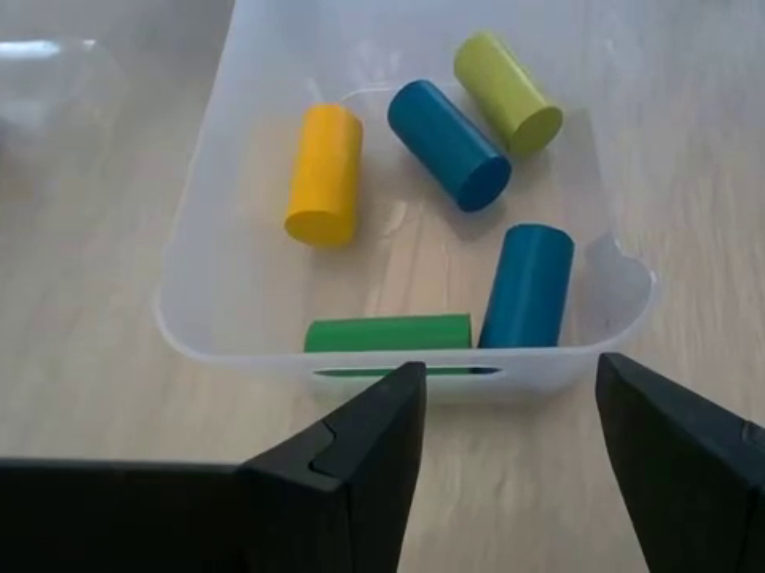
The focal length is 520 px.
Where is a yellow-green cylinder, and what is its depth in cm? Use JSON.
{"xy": [521, 112], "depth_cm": 22.6}
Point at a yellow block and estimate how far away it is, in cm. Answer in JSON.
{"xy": [325, 172], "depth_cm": 22.1}
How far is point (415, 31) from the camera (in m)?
0.292
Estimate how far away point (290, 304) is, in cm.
23.0
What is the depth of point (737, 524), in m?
0.061
